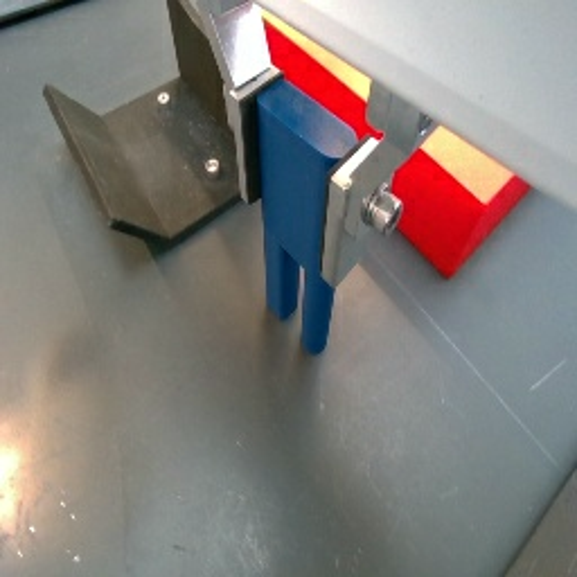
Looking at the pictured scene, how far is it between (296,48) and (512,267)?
179 millimetres

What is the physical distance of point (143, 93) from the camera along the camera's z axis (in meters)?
0.298

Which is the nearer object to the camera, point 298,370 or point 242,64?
point 242,64

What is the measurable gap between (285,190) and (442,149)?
102 mm

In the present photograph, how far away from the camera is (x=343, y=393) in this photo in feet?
0.602

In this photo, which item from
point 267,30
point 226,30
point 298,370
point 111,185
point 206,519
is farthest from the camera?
point 267,30

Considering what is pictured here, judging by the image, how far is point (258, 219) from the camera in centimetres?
23.6

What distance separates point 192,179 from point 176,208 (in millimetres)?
22

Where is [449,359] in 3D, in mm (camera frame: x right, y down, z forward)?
(92, 29, 192)

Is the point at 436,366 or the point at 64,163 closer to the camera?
the point at 436,366

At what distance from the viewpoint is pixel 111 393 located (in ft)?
0.600

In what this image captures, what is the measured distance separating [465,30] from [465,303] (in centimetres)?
17.2

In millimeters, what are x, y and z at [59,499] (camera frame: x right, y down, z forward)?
(-102, 73, 161)

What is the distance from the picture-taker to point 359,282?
21.5cm

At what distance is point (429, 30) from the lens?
6.5 centimetres

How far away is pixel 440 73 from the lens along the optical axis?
6.6 cm

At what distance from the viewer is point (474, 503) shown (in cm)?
16.1

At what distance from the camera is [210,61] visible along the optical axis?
239mm

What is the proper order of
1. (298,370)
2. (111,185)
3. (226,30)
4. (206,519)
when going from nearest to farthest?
(226,30) < (206,519) < (298,370) < (111,185)

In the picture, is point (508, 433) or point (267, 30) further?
point (267, 30)

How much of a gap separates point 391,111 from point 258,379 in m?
0.122

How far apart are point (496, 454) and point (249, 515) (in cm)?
12.2

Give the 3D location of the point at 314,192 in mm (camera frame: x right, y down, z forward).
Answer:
(12, -27, 133)
